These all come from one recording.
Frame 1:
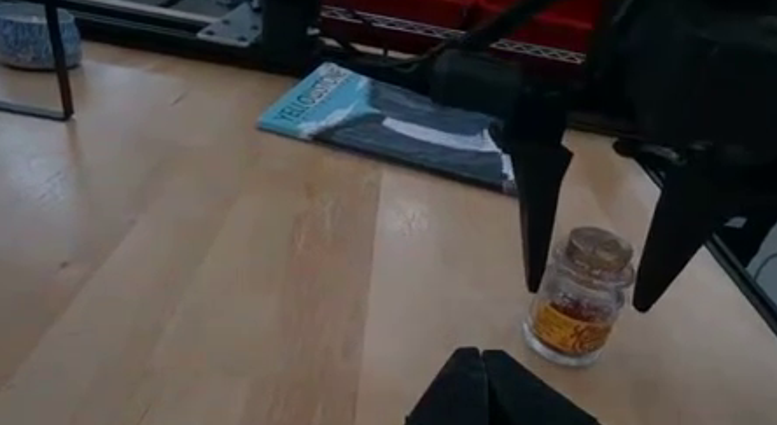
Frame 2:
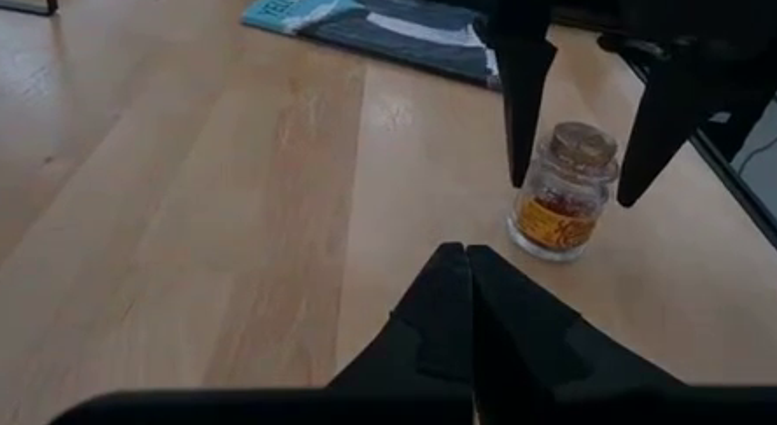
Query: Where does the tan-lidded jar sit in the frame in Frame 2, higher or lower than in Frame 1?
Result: Higher.
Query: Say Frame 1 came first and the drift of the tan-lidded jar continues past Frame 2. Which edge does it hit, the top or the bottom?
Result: The top.
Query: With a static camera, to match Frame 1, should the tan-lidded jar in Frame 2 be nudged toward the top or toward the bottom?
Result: Toward the bottom.
